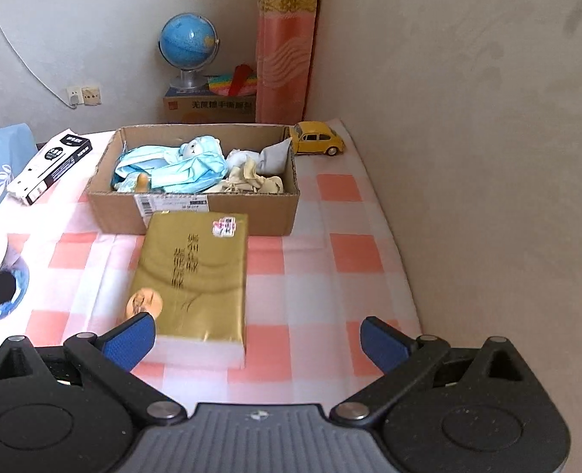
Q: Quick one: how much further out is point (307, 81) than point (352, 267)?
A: 50.5 cm
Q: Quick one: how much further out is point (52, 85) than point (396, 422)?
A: 96.4 cm
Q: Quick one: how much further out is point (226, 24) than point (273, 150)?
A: 63.0 cm
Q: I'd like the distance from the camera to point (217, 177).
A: 33.4 cm
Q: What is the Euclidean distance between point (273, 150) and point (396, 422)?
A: 36.2 cm
